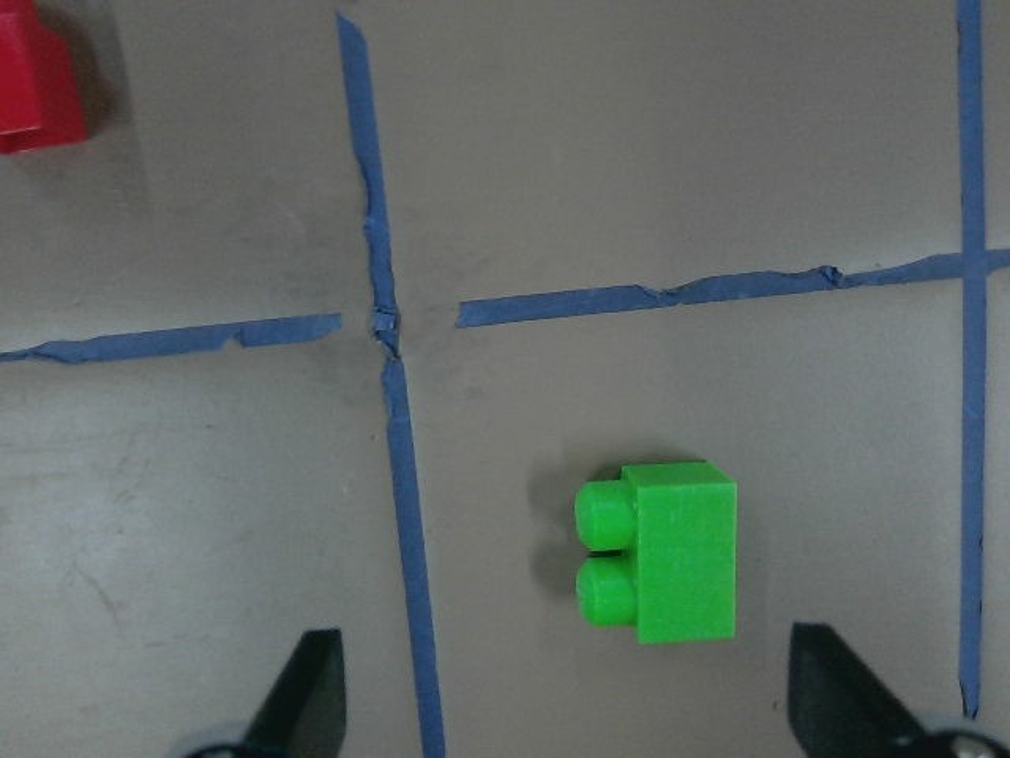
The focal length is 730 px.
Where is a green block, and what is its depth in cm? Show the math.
Position in the image: (668, 514)
Edges: (656, 465), (656, 641)
Span in the image = 641 − 465 = 176 px
Actual span ≈ 6.5 cm
Depth = focal length × actual span ÷ span in the image = 730 × 6.5 ÷ 176 = 27.0 cm
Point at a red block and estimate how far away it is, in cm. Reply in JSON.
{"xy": [40, 98], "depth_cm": 24.3}
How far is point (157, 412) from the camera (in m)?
0.286
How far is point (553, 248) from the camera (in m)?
0.282
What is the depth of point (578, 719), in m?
0.316
